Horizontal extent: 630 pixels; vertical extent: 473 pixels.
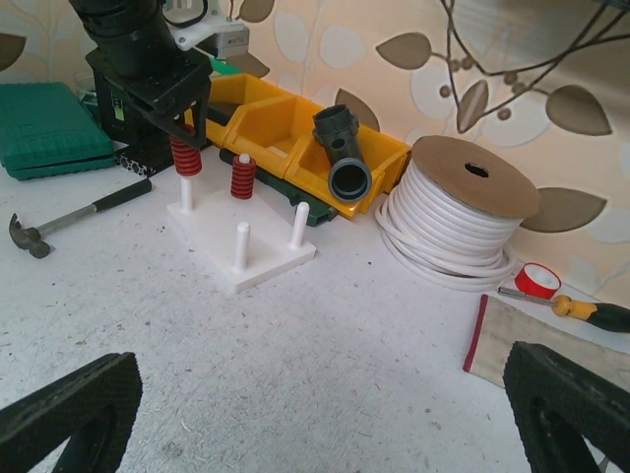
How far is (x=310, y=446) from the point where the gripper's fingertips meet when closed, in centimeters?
24.2

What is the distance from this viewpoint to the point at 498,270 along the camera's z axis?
1.587 ft

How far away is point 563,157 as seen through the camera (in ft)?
1.647

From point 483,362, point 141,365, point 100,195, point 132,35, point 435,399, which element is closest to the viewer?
point 132,35

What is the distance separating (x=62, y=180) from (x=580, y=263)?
717 millimetres

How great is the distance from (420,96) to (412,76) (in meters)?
0.031

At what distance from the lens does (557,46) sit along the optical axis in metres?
0.460

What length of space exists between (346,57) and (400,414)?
0.516m

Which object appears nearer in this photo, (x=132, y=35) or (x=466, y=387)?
(x=132, y=35)

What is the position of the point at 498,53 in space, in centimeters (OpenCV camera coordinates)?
(24.3, -23.6, 49.4)

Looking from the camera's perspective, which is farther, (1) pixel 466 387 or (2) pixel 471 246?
(2) pixel 471 246

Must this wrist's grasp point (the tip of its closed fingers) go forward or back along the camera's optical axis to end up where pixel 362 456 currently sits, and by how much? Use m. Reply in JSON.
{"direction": "forward", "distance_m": 0.205}

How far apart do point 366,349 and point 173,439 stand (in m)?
0.191

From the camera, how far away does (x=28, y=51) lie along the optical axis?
1.893 ft

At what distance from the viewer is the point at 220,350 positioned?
34.8 cm

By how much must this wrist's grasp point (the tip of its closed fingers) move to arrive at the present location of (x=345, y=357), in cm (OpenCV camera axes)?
(3.1, 8.5, 27.4)

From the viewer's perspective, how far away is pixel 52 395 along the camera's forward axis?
2.71 inches

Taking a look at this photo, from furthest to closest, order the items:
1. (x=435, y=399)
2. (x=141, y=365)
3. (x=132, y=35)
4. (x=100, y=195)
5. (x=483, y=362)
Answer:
(x=100, y=195), (x=483, y=362), (x=435, y=399), (x=141, y=365), (x=132, y=35)

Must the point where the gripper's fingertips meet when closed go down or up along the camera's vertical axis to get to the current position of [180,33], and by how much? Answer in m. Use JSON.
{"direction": "up", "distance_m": 0.194}

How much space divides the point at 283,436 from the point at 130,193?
34.3 centimetres

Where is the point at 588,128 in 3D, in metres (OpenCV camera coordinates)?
(0.348, -0.134, 0.476)

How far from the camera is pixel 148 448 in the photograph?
0.898 ft

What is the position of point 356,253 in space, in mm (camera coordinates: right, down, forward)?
(58, 24, 495)

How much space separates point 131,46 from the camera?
270 mm

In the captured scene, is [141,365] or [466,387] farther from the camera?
[466,387]

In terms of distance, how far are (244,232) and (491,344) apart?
0.282 m

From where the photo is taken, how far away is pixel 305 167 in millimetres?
564
